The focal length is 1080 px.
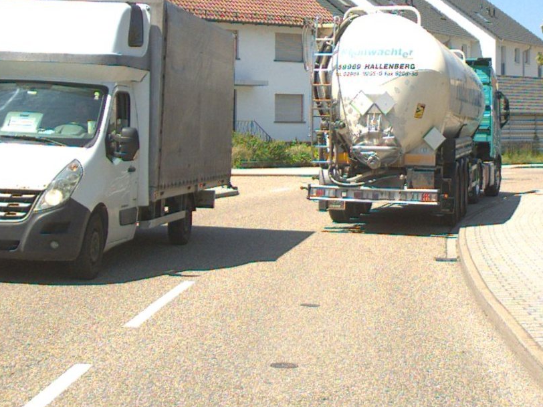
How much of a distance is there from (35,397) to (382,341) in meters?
3.05

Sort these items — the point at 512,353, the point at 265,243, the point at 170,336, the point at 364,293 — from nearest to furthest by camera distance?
the point at 512,353
the point at 170,336
the point at 364,293
the point at 265,243

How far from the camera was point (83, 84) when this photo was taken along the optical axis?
42.1 ft

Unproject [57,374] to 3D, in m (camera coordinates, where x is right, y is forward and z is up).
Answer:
(-1.41, 7.29, -1.08)

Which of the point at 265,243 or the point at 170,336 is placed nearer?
the point at 170,336

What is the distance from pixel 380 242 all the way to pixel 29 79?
670 cm

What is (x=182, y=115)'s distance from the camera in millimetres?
14397

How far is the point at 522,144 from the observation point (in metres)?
60.2

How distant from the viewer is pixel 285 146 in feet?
154

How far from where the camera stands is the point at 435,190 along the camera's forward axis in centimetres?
1817

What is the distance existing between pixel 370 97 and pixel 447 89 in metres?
1.41

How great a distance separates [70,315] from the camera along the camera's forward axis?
9.56 meters

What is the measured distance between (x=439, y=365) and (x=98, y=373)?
7.83 ft

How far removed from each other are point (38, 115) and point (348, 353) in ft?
19.4

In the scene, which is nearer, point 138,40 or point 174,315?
point 174,315

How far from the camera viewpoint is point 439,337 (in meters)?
8.82

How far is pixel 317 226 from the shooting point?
2012 cm

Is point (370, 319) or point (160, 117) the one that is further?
point (160, 117)

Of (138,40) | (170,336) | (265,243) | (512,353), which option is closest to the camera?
(512,353)

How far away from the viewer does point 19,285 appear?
37.0 feet

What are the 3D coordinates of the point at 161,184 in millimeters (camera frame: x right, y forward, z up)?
(-1408, 13913, 234)

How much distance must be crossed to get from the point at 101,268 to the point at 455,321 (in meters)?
4.30

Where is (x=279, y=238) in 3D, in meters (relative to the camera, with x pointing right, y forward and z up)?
(0.13, 17.50, -0.54)
